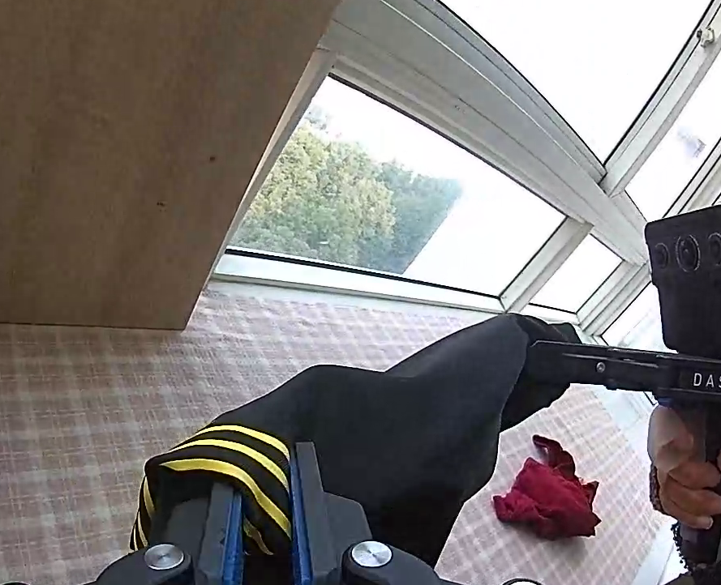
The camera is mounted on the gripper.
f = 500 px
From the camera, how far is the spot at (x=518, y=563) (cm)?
About 60.4 centimeters.
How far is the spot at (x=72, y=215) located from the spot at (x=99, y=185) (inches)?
About 1.6 inches.
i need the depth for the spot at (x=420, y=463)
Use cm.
About 14.7 centimeters.
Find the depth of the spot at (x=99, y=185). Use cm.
About 41.5 centimeters.
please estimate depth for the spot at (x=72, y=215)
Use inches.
About 16.3 inches.
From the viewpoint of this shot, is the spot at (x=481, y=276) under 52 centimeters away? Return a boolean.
False
